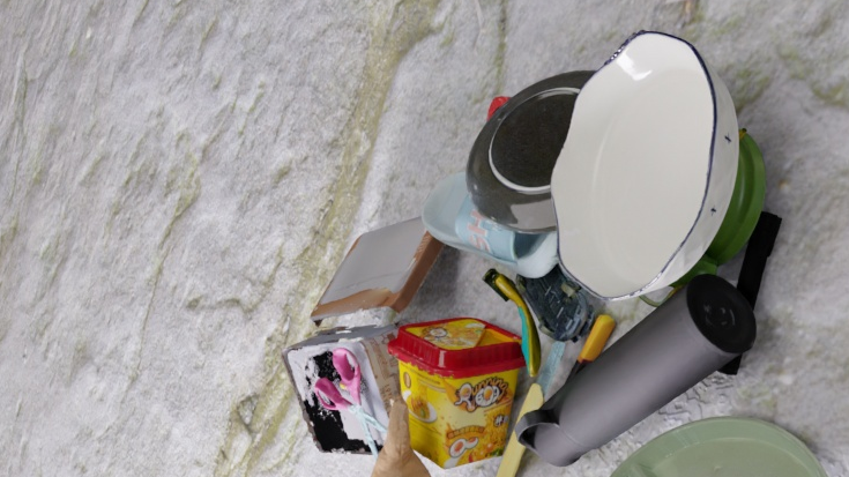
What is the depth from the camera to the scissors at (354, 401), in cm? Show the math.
Edges: (342, 347), (373, 455)
True size parallel to the image plane ≈ 11.6 cm
Size in pixels = √((373 - 342)² + (455 - 347)²) = 112 px
Focal length ≈ 1060 px
Distance = focal length × true size / size in pixels = 1060 × 11.6 / 112 = 109.8 cm
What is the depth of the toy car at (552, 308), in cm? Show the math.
Edges: (550, 270), (584, 334)
True size parallel to the image plane ≈ 6.8 cm
Size in pixels = √((584 - 550)² + (334 - 270)²) = 72 px
Distance = focal length × true size / size in pixels = 1060 × 6.8 / 72 = 100.1 cm
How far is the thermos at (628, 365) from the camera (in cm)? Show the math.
Edges: (538, 456), (744, 295)
True size parallel to the image plane ≈ 21.5 cm
Size in pixels = √((744 - 538)² + (456 - 295)²) = 261 px
Distance = focal length × true size / size in pixels = 1060 × 21.5 / 261 = 87.3 cm
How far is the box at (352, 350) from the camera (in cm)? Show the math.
Edges: (400, 221), (330, 453)
True size parallel to the image plane ≈ 26.3 cm
Size in pixels = √((400 - 330)² + (453 - 221)²) = 242 px
Distance = focal length × true size / size in pixels = 1060 × 26.3 / 242 = 115.2 cm
